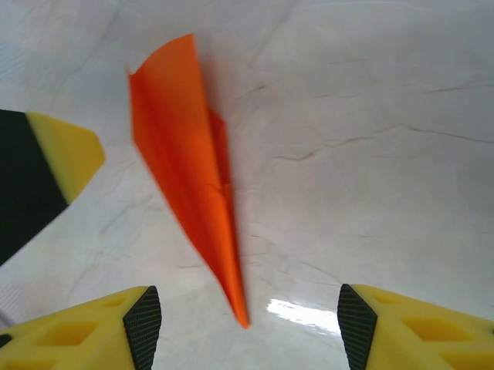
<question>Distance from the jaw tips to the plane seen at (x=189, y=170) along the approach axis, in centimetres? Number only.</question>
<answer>12.2</answer>
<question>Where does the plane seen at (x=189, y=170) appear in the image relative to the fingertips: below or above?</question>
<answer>above</answer>
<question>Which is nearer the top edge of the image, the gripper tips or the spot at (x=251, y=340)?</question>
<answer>the gripper tips</answer>
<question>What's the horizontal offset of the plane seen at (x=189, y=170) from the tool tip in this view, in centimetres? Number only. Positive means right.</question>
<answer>-3.9</answer>
